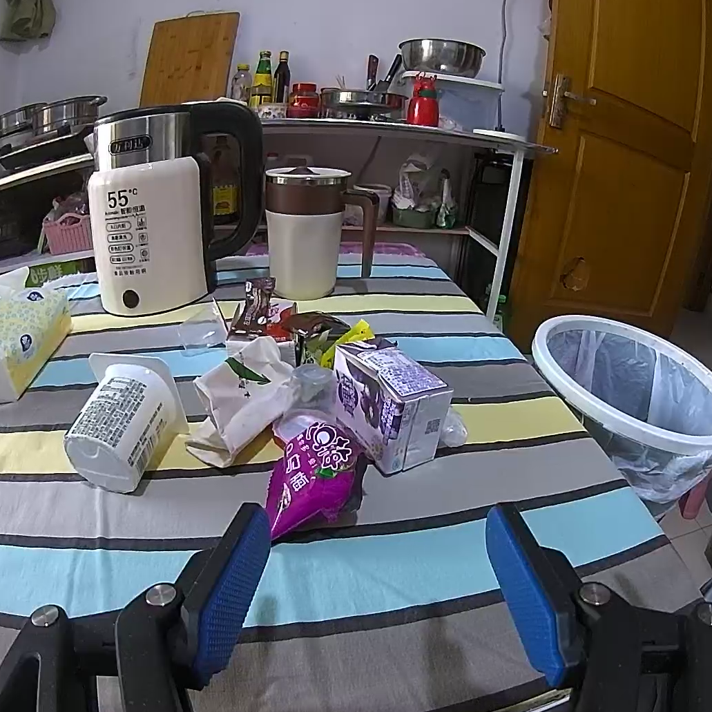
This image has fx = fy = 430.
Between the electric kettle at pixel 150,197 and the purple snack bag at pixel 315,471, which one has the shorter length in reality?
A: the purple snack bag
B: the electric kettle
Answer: A
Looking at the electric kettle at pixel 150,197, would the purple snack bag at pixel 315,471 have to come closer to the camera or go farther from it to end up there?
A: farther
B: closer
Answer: A
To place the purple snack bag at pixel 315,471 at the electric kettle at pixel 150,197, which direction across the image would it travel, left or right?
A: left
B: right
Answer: A
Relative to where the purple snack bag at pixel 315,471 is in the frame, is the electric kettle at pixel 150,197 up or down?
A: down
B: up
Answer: B
